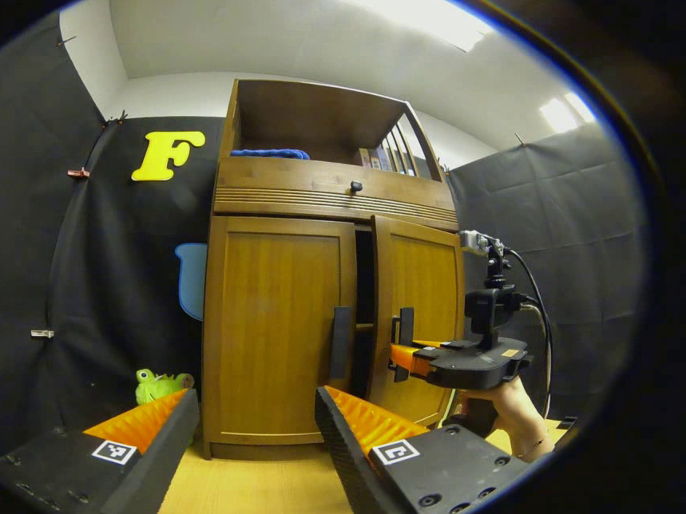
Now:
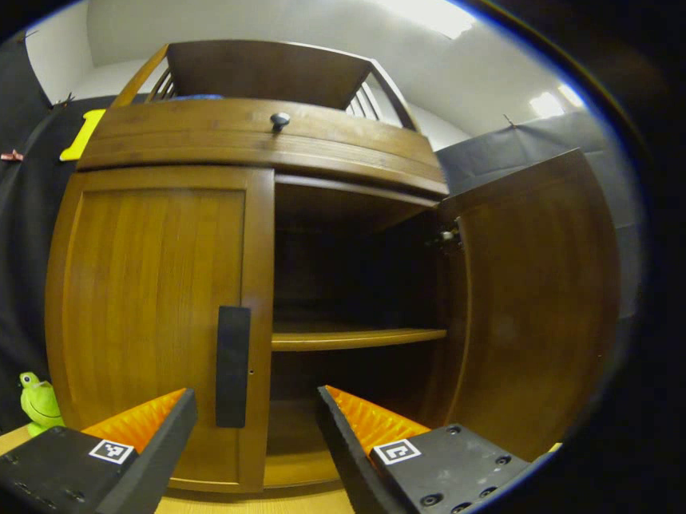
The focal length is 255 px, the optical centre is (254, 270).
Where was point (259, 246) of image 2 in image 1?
[349, 273]
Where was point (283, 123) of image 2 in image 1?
[359, 188]
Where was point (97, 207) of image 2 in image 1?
[241, 244]
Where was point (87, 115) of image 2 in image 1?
[149, 136]
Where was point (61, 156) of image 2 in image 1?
[133, 177]
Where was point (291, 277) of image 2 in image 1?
hidden
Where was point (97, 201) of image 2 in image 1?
[241, 240]
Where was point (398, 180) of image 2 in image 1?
[428, 226]
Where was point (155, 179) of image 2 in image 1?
[283, 229]
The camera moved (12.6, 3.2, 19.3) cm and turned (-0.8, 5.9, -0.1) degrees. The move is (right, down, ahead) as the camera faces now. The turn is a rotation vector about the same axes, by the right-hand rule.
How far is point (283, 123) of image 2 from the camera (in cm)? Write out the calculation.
Match in image 1: (359, 188)
Lens distortion: too large to triangulate
Depth ~ 29.3 cm
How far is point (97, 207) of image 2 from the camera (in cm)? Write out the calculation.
Match in image 1: (241, 244)
Lens distortion: too large to triangulate
Depth ~ 26.8 cm
